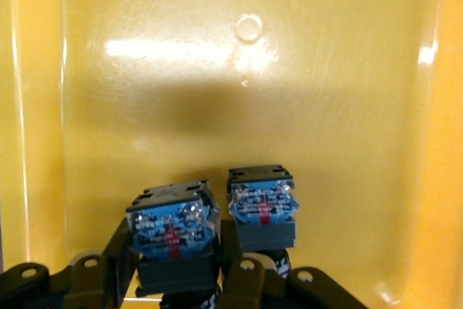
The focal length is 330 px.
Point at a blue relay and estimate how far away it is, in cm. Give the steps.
Location: (172, 219)
Endpoints: (130, 229), (219, 214)
Apparent span = √((219 - 130)² + (229 - 214)²) = 90 px
Actual span ≈ 4.0 cm
Depth = focal length × actual span / apparent span = 330 × 4.0 / 90 = 14.7 cm
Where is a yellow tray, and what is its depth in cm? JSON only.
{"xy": [175, 47], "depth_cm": 18.9}
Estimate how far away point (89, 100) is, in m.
0.193
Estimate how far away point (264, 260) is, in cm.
16.9
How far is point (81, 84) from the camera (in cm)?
19.2
